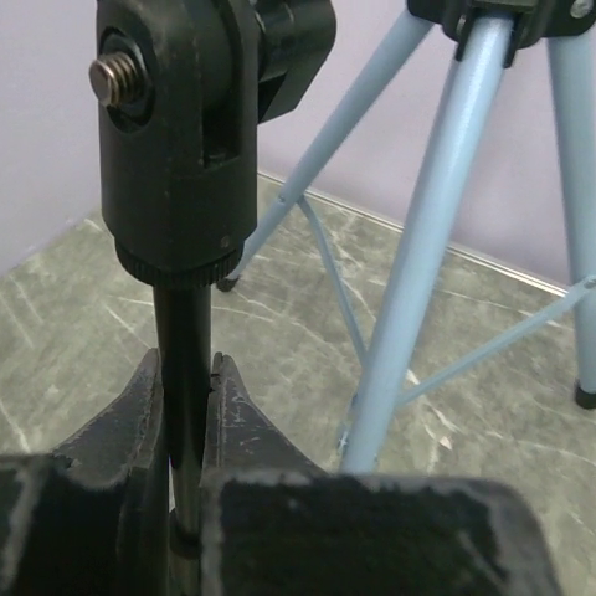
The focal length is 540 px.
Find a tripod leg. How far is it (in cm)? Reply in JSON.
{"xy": [478, 75], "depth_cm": 16.2}
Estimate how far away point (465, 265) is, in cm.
49.1
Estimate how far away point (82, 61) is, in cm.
46.7
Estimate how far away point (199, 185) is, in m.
0.082
